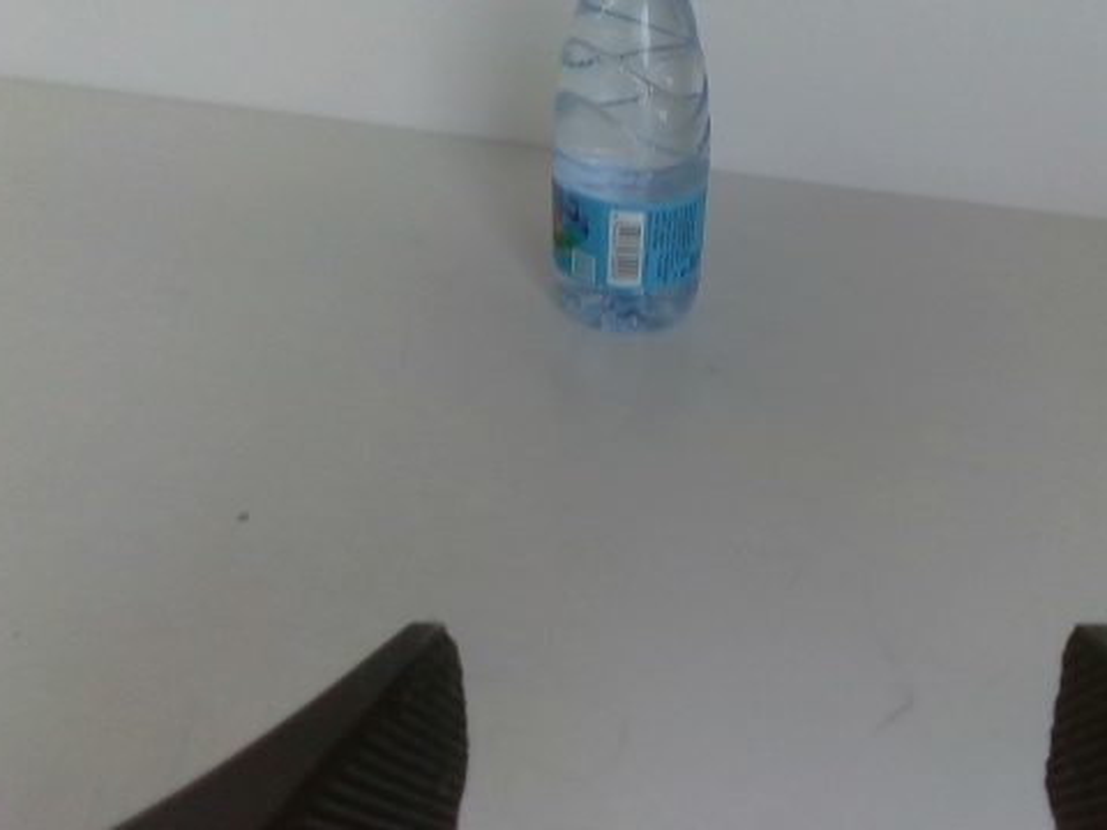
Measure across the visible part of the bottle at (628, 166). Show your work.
True size ≈ 6.3 cm
Edges: (552, 166), (709, 166)
Apparent size = 709 − 552 = 157 px
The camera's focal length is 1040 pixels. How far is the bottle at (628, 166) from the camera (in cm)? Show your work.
Depth = focal length × true size / apparent size = 1040 × 6.3 / 157 = 41.7 cm
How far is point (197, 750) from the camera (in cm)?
26.4
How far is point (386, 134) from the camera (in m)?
0.62
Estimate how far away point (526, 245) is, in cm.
52.3
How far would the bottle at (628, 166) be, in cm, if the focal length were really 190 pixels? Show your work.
Depth = focal length × true size / apparent size = 190 × 6.3 / 157 = 7.6 cm
